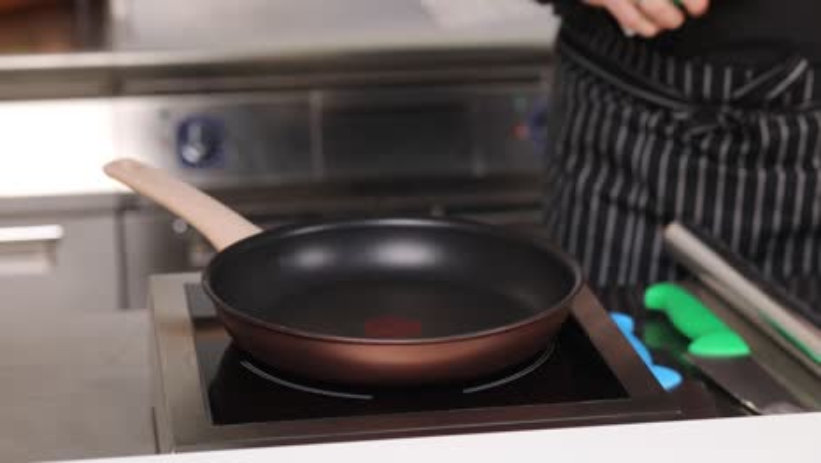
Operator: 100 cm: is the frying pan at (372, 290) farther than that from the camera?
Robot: Yep
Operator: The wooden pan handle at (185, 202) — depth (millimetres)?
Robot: 1701 mm
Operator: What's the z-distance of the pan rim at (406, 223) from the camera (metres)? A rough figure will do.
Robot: 1.72 m
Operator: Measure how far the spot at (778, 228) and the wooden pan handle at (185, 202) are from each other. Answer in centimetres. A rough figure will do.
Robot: 81 cm
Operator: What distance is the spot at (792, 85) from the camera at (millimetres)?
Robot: 2252 mm
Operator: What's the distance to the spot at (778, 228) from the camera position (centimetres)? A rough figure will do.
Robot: 230 cm
